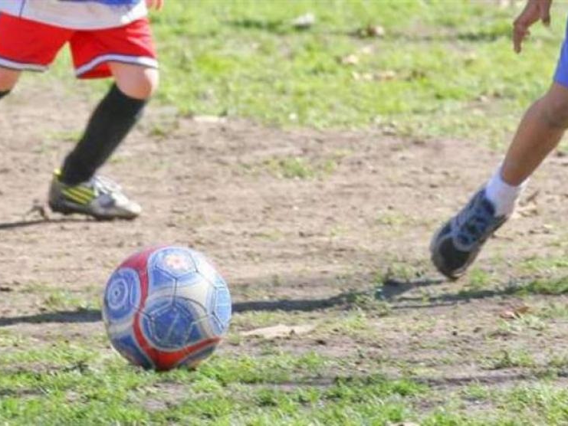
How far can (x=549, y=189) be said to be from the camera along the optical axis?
635 inches

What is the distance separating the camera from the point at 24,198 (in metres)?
16.4

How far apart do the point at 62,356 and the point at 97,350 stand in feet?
1.02

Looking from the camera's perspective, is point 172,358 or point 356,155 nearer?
point 172,358

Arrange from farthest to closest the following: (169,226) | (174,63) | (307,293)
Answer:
(174,63)
(169,226)
(307,293)

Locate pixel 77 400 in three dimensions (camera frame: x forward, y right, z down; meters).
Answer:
(9.93, -0.55, 0.50)

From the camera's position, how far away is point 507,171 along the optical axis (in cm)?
1266

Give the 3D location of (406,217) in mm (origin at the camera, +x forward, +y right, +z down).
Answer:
(15247, 499, 20)

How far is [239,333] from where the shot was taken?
11.7 m

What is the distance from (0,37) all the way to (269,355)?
12.8 ft

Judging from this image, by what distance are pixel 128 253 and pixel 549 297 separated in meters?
2.44

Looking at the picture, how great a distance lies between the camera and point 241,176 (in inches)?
667

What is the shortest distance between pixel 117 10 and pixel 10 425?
5.10m

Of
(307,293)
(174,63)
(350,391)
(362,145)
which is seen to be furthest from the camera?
(174,63)

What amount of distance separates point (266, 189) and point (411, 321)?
459 cm

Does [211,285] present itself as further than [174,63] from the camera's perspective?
No

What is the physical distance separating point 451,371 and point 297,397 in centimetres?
74

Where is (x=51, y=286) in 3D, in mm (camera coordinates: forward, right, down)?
(13196, -818, 261)

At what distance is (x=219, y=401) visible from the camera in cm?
981

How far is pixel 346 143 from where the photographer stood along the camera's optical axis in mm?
18129

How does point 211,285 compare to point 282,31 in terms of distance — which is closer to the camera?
point 211,285

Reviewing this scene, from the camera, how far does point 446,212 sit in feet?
50.8

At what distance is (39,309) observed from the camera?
494 inches
